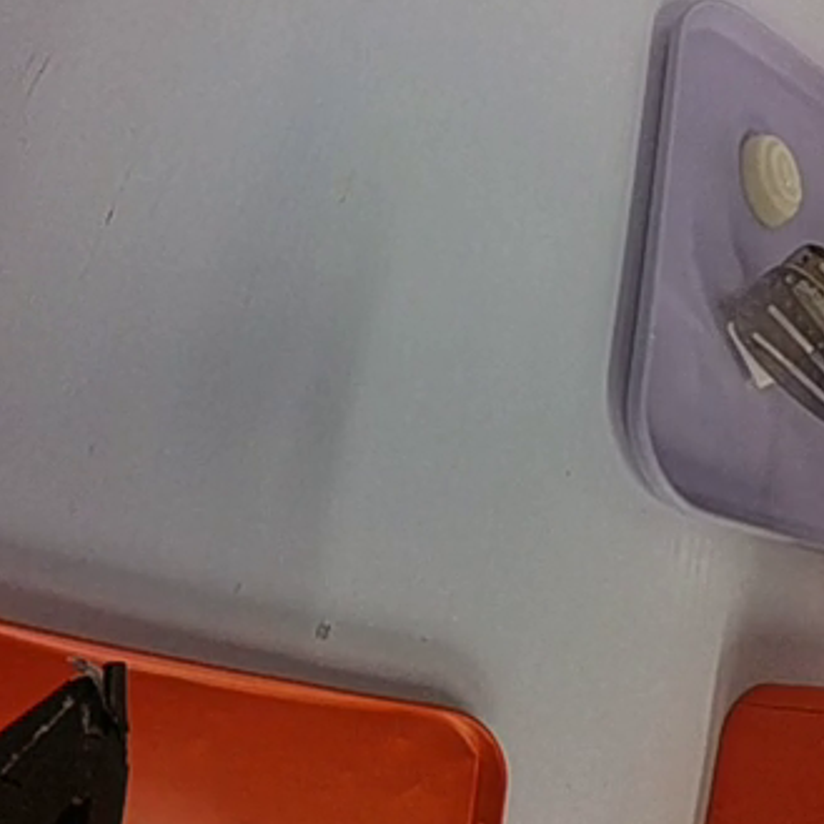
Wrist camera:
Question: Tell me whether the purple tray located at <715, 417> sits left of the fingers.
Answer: no

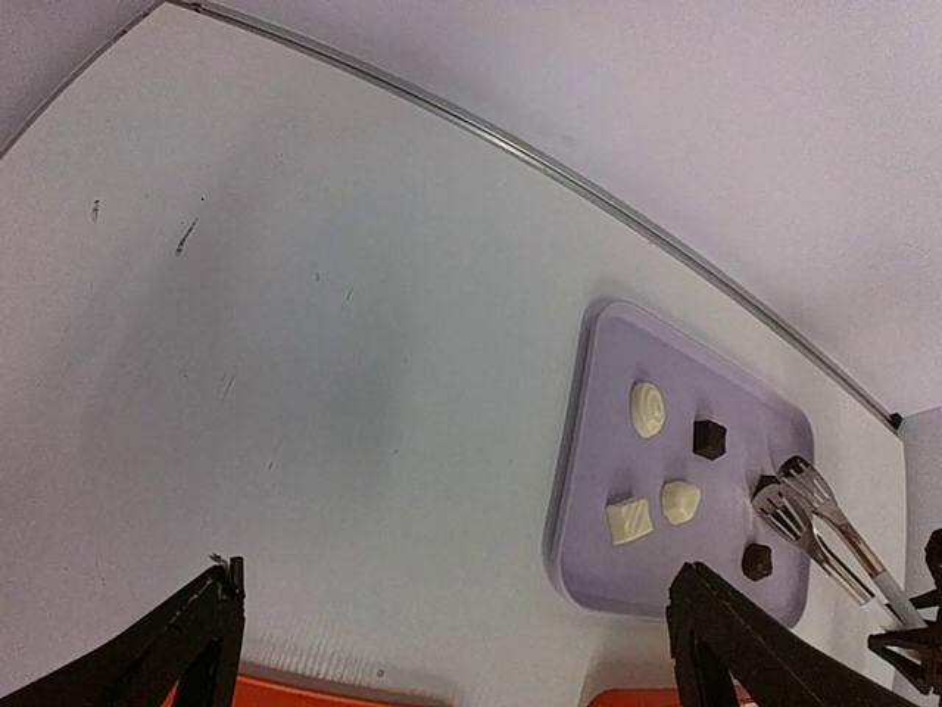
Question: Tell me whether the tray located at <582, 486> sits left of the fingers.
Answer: no

